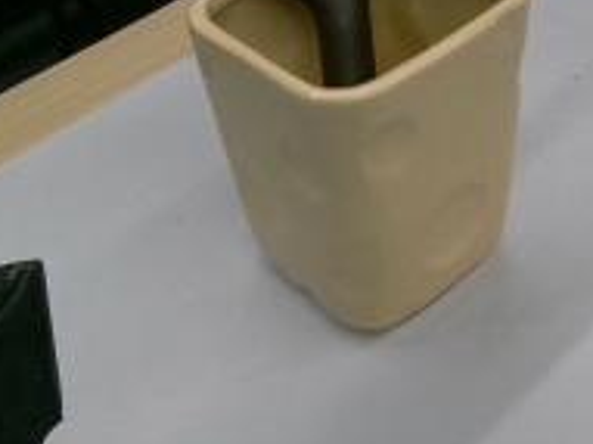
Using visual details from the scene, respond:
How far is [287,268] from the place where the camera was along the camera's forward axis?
257mm

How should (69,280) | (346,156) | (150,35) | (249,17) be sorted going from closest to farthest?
(346,156) → (249,17) → (69,280) → (150,35)

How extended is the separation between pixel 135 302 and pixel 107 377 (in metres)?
0.035

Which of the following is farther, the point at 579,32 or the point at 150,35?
the point at 150,35

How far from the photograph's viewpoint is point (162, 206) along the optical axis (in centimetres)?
31.8

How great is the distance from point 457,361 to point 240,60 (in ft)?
0.416

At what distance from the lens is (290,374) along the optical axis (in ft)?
0.796

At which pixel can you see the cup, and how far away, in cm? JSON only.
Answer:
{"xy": [374, 144], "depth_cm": 18.0}

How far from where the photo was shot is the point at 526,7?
0.626ft

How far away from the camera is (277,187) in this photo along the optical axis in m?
0.218

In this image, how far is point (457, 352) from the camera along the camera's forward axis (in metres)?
0.237

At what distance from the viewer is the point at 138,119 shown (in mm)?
368

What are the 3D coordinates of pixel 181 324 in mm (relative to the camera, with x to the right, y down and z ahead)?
(-45, 41, 267)

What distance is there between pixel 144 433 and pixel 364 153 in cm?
12.9

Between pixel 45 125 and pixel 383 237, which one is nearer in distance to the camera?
pixel 383 237

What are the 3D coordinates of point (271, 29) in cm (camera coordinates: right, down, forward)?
(-0.8, -6.5, 23.8)

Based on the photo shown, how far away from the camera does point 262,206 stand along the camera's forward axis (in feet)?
0.793

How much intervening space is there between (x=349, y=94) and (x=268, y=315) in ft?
0.385
